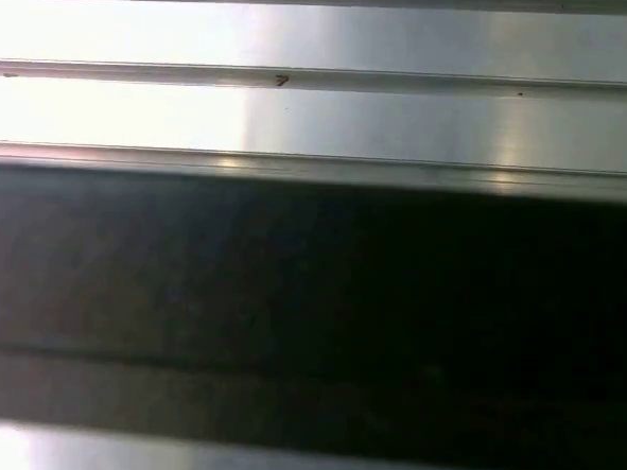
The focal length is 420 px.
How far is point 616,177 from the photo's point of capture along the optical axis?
18.9 cm

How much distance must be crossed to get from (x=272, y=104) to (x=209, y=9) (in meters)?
0.055

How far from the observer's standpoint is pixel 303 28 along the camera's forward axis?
0.657ft

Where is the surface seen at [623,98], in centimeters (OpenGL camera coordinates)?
(14.2, 6.3, -19.0)

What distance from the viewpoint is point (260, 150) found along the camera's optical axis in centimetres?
20.1

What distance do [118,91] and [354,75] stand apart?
0.381 ft

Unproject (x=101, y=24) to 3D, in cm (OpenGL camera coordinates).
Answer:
(-10.4, 10.3, -20.6)

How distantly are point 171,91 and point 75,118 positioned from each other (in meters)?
0.051

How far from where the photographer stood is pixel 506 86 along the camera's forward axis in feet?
0.639

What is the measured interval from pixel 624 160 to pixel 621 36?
5.6 centimetres

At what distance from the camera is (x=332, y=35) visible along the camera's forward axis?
0.654 feet

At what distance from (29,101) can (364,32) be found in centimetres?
16.9

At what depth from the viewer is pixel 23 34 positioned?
207 millimetres

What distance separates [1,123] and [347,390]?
0.214 m

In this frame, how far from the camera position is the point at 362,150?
198mm

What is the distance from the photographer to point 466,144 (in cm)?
19.5

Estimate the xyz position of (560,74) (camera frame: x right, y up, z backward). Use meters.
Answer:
(0.113, 0.073, -0.191)

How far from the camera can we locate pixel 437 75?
0.646 feet
